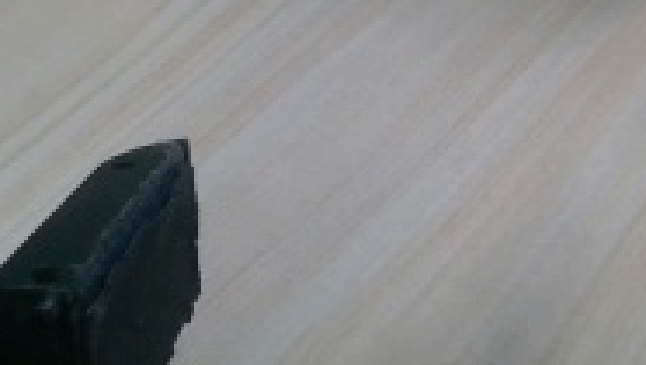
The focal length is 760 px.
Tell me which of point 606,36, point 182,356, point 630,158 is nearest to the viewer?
point 182,356

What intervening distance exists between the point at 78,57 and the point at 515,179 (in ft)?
0.36

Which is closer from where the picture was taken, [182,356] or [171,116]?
[182,356]

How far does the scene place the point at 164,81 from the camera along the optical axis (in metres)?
0.18

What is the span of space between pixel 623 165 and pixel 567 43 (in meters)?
0.04

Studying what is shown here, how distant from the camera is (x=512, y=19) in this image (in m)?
0.20

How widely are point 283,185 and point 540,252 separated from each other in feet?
0.19

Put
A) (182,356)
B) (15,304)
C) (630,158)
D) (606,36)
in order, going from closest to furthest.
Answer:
1. (15,304)
2. (182,356)
3. (630,158)
4. (606,36)

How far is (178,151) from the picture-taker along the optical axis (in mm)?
103

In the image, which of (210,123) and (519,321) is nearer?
(519,321)

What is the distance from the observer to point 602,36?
0.20 metres

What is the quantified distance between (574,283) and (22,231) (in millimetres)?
116

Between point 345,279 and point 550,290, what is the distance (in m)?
0.04

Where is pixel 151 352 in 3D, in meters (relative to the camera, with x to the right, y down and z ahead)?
(-0.020, 0.019, 0.090)

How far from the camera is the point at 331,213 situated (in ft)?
0.55

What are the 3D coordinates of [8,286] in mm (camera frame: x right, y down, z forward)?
(-29, 10, 72)

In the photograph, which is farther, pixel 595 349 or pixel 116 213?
pixel 595 349

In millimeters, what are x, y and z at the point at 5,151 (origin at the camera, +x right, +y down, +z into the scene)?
(-70, -7, 172)

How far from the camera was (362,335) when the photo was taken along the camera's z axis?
15.1cm

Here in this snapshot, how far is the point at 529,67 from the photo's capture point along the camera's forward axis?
19.1 cm

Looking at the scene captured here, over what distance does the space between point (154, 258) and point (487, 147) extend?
10.6cm

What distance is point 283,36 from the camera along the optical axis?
19.4 centimetres

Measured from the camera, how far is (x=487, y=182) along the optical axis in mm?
172
